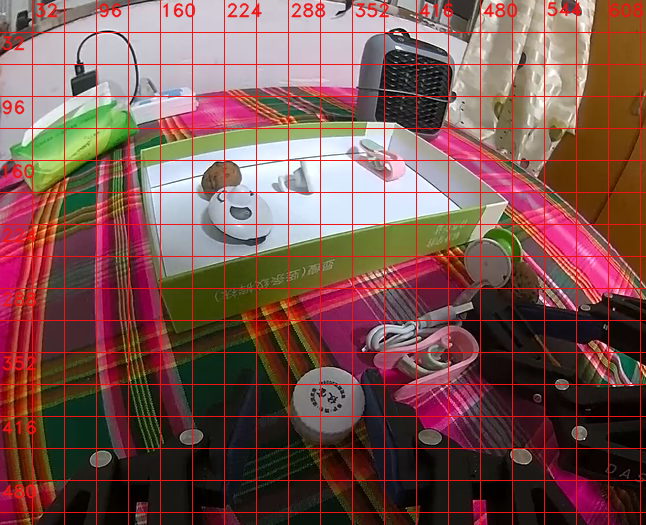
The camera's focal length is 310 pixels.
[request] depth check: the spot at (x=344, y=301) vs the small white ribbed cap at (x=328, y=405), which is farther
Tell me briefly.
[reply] That would be the spot at (x=344, y=301).
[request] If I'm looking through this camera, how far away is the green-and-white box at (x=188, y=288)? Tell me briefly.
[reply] 4.6 in or so.
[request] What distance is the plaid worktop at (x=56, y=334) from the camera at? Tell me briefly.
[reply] Roughly 4.6 in.
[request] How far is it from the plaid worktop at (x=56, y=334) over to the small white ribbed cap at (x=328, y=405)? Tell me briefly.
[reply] The distance is about 5.7 in.
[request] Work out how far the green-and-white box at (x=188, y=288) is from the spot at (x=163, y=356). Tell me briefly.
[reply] About 1.4 in, straight-line.
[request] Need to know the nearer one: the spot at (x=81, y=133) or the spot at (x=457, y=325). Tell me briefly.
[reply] That's the spot at (x=457, y=325).
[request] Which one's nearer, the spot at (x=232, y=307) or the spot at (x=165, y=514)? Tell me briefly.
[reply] The spot at (x=165, y=514), by the look of it.
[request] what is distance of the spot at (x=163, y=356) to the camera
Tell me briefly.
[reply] Roughly 4.8 in from the viewpoint.
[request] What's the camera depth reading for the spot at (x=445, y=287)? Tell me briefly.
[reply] It's about 7.2 in away.
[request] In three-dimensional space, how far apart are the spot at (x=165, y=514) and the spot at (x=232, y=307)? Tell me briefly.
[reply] My estimate is 4.0 in.
